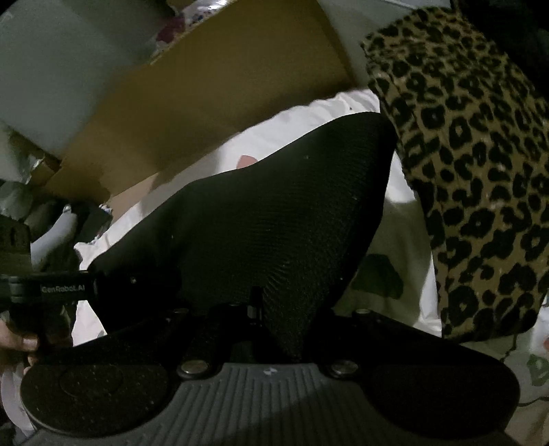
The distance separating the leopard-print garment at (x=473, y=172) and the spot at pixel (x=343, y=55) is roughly 259 millimeters.
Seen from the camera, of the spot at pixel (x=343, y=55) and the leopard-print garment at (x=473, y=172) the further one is the spot at pixel (x=343, y=55).
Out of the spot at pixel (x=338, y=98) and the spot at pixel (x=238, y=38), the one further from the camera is the spot at pixel (x=338, y=98).
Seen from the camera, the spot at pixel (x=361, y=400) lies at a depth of 45 millimeters.
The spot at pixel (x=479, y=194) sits 148 millimeters from the camera.
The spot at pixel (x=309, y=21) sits 234 millimeters from the camera.
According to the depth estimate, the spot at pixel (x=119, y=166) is 511 millimeters from the camera.
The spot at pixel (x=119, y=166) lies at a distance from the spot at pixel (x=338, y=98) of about 494 millimeters.
